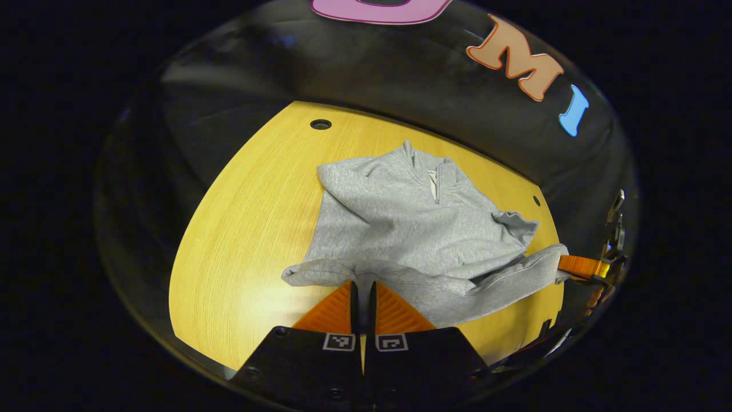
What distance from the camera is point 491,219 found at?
30.5 centimetres

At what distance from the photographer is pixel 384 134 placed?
16.87 inches

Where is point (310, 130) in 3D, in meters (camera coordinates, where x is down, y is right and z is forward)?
(-0.206, -0.130, 0.379)

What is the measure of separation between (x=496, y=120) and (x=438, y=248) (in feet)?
1.411

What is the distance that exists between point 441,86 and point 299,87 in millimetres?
335

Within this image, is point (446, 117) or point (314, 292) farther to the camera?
point (446, 117)

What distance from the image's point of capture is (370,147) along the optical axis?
388 millimetres

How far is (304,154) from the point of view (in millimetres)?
334

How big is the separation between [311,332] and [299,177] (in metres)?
0.284

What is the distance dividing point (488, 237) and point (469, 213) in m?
0.064

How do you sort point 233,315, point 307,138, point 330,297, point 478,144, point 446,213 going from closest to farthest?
point 330,297 < point 233,315 < point 446,213 < point 307,138 < point 478,144

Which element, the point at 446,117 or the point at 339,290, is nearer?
the point at 339,290

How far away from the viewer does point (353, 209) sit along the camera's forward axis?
254 mm

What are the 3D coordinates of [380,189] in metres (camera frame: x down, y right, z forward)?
(-0.034, 0.023, 0.285)

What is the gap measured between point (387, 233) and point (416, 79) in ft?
1.255

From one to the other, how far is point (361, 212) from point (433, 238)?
0.374 feet

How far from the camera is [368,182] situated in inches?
11.13

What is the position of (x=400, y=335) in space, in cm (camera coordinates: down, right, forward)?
(6.7, 1.6, 6.5)

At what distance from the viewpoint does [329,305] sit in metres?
0.103

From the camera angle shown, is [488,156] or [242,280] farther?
[488,156]

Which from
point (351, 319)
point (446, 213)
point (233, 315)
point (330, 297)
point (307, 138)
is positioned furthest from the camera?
point (307, 138)

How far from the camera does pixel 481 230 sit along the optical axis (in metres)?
0.284

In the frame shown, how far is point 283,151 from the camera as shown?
328 mm
